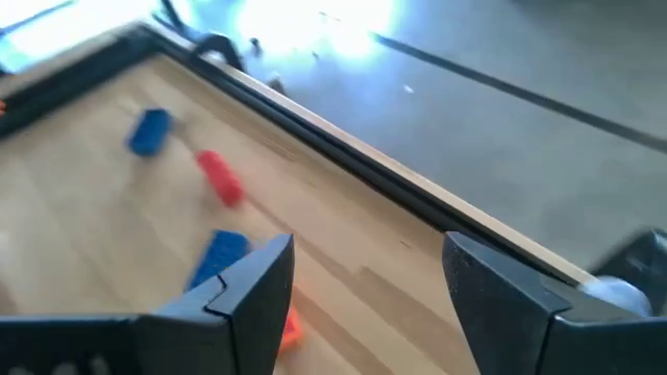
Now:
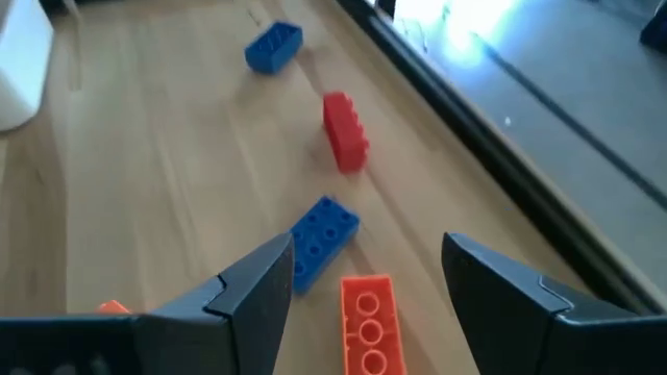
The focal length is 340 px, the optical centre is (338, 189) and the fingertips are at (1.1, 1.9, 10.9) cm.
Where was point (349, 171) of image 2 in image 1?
[233, 204]
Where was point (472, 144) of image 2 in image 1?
[322, 149]
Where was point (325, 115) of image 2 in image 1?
[205, 169]
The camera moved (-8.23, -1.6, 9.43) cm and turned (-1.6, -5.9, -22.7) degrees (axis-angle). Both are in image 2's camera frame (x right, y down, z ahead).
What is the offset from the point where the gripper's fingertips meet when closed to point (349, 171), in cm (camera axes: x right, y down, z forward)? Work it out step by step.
Match in image 1: (233, 204)
Lens distortion: small
Without the rotation = (233, 204) rotated by (1.6, 5.9, 22.7) degrees = (273, 161)
Parallax in x = 273 - 349 = -76 px
Pixels from centre = 273 - 338 = -65 px
Depth = (focal length · move right - pixels from centre · move ahead) / parallax = (340 · (-8.23) - (-65) · 9.43) / (-76) = (-2798.2 - (-612.95)) / (-76) = -2185.25 / (-76) = 28.8 cm
Right of the camera = (x - centre x) · depth / focal length = (349 - 338) · 28.8 / 340 = 0.9 cm
Down from the camera = (y - centre y) · depth / focal length = (171 - 189) · 28.8 / 340 = -1.5 cm
From the fingertips = (right, down, depth) - fingertips = (0.9, -1.5, 28.8) - (1.1, 1.9, 10.9) = (-0.2, -3.4, 17.9) cm
Between the fingers? no
